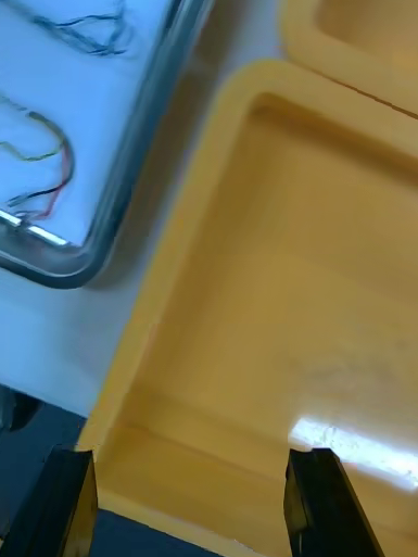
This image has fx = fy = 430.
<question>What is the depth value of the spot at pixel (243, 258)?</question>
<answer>29.7 cm.</answer>
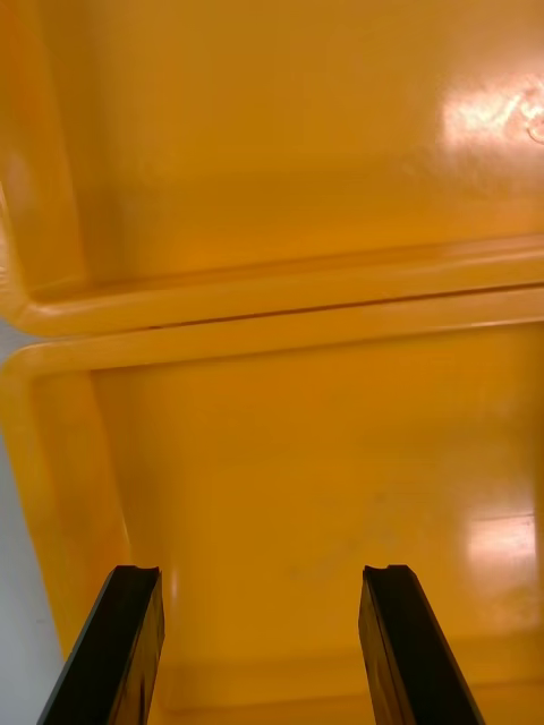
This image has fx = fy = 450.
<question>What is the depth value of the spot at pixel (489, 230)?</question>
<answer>24.7 cm.</answer>
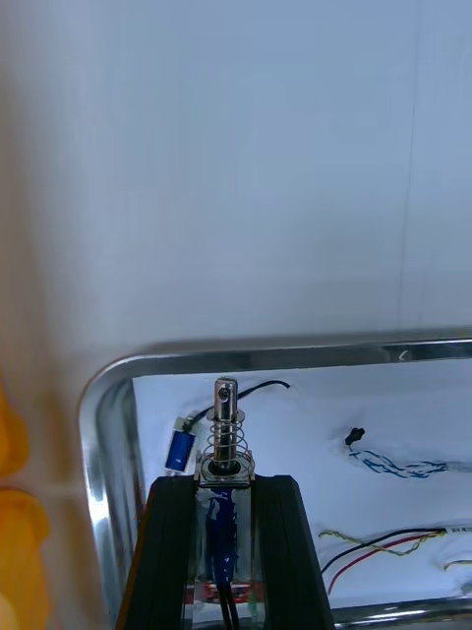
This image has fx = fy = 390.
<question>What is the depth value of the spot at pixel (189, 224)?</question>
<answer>21.2 cm.</answer>
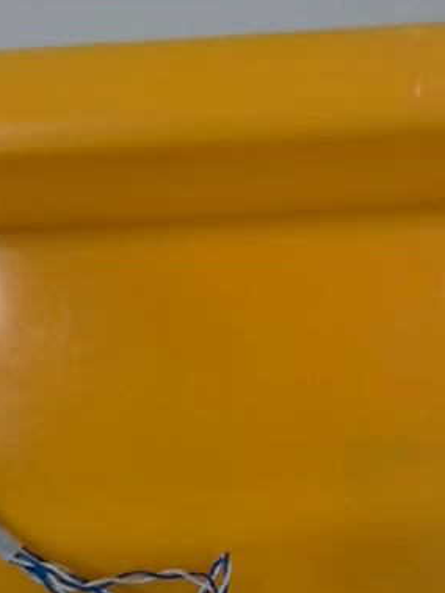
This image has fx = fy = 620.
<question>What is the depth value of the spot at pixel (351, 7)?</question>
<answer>16.5 cm.</answer>
